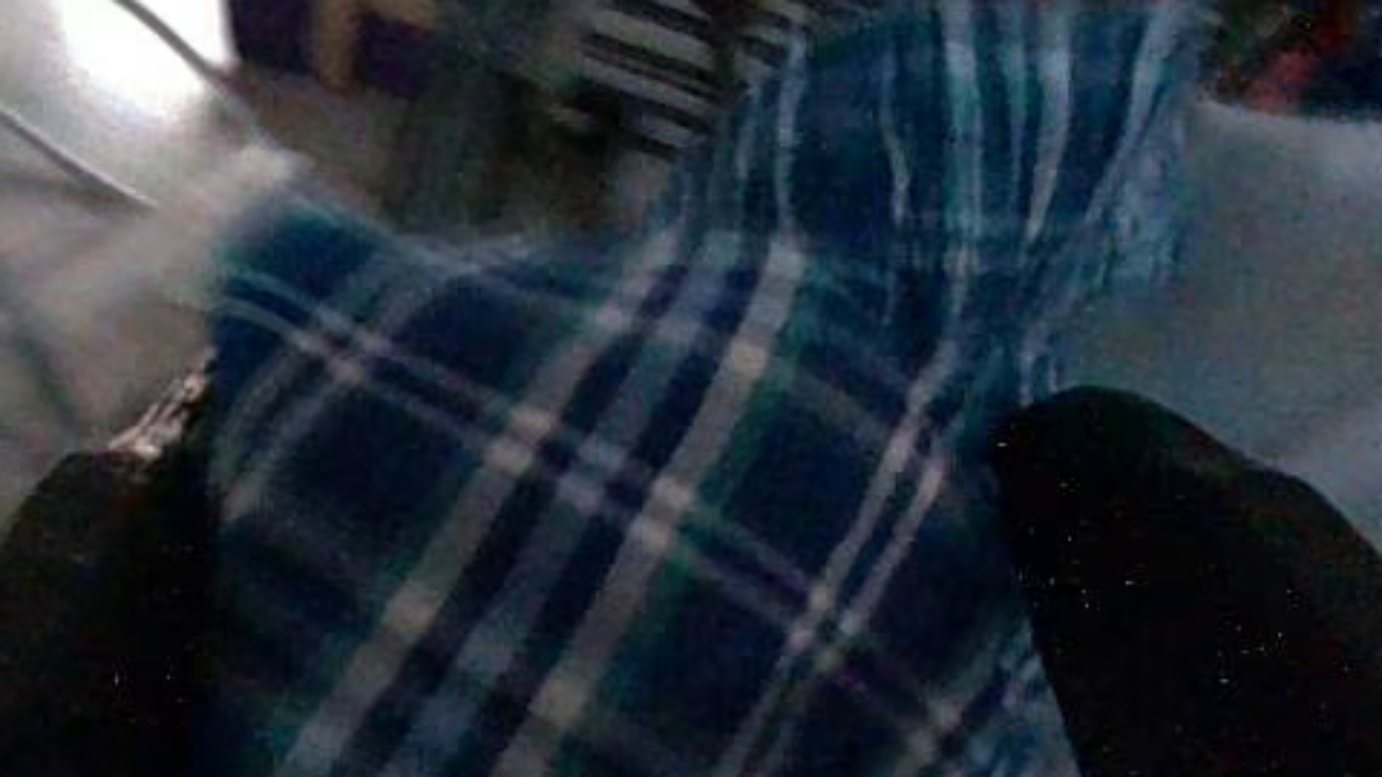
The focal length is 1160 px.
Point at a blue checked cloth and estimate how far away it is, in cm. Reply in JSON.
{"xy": [623, 741], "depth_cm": 8.7}
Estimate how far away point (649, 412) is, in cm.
9.2
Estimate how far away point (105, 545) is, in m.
0.073
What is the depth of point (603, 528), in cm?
8.9
